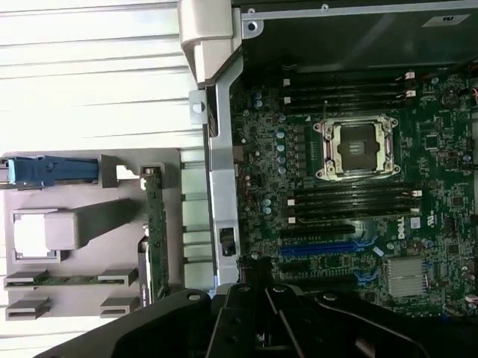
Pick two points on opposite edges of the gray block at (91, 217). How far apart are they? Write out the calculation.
True span: about 2.8 cm
Endpoints: (89, 205), (95, 237)
Span in the image = sqrt((95 - 89)^2 + (237 - 205)^2) = 33 px
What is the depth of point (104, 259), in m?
0.363
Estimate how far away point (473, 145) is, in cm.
34.8
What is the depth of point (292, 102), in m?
0.342
